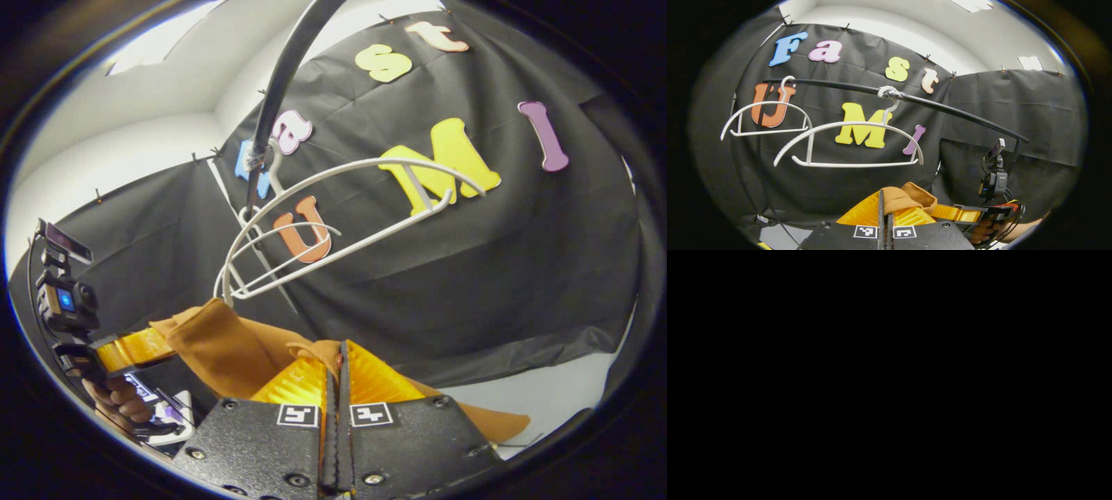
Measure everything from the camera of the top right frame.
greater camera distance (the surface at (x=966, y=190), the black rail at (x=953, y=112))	surface at (x=966, y=190)
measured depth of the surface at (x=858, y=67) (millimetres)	735
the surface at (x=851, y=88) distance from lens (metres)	0.252
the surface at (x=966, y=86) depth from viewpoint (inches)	32.5
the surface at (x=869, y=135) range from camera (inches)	31.4
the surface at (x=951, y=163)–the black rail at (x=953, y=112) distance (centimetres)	74.4
